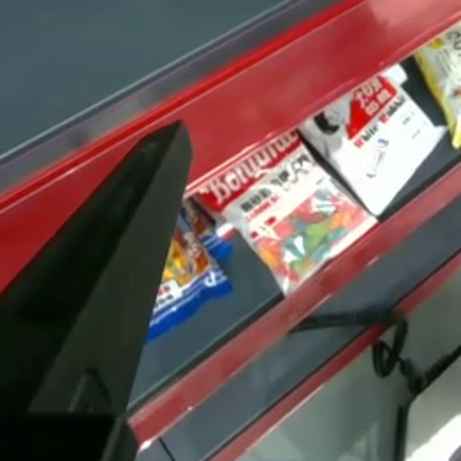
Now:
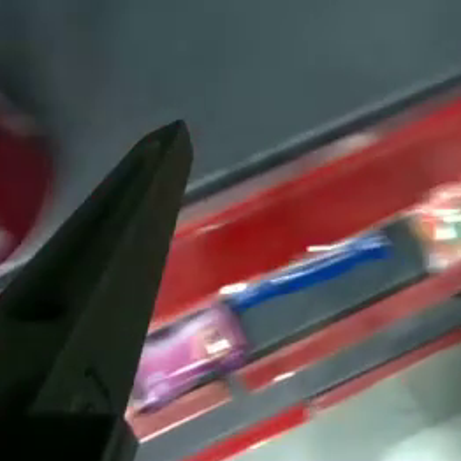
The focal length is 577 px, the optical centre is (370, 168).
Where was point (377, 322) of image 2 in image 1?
[236, 362]
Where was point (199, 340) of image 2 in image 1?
hidden
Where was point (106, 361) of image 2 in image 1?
on the gripper
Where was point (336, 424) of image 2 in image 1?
out of view
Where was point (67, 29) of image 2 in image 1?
out of view
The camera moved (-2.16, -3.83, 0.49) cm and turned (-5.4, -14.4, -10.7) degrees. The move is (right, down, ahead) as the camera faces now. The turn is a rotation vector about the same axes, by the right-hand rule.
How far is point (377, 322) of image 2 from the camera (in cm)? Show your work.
Match in image 1: (236, 362)
Lens distortion: small
With the camera's turn undone = (236, 362) rotated by (5.4, 14.4, 10.7) degrees = (357, 285)
Parallax in y = 285 − 322 = -37 px
Pixels from centre = 285 − 168 = 117 px
Depth = (focal length × move down − pixels from centre × move ahead) / parallax = (577 × (-3.83) − 117 × 0.49) / (-37) = (-2209.91 − 57.33) / (-37) = -2267.24 / (-37) = 61.3 cm
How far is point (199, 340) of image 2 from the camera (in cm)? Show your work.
Match in image 1: hidden, so can't triangulate
Estimated depth ≈ 56.9 cm
